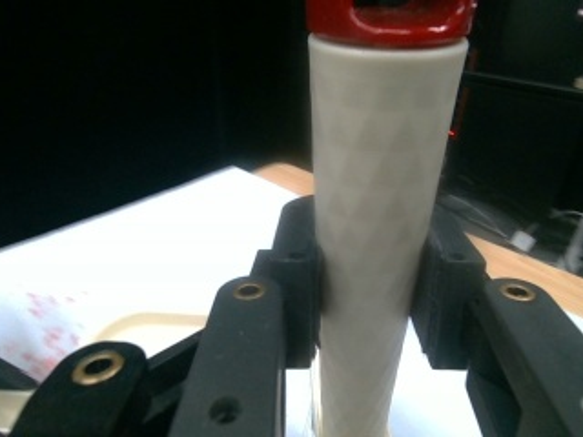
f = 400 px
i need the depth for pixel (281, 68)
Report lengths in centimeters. 144.4
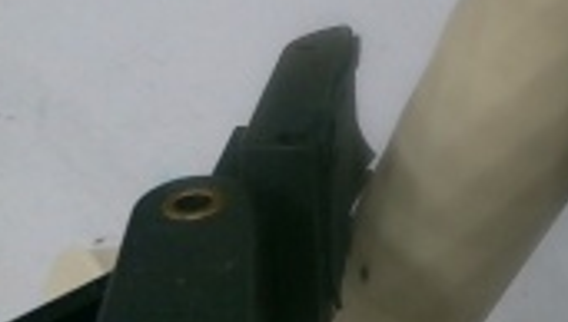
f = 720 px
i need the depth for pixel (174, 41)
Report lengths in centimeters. 26.9
